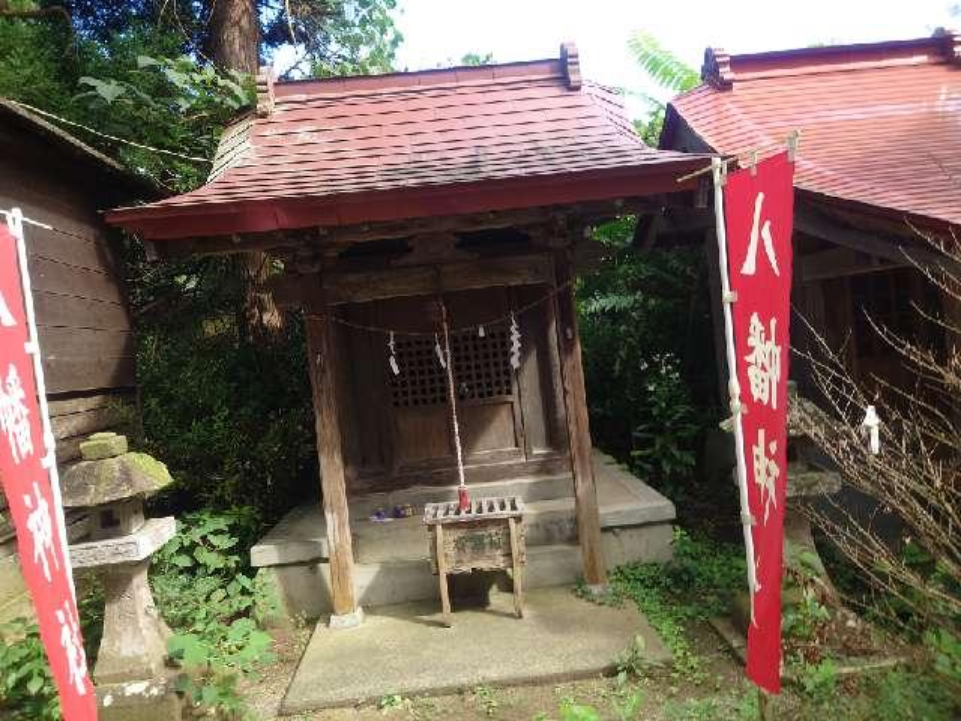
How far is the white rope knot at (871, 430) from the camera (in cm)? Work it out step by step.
Opposite edges: (872, 404), (871, 454)
Real size ≈ 32.1 cm
Size in the image = √((872 - 871)² + (454 - 404)²) = 50 px
Focal length ≈ 620 px
Distance = focal length · real size / size in the image = 620 · 32.1 / 50 = 398.0 cm
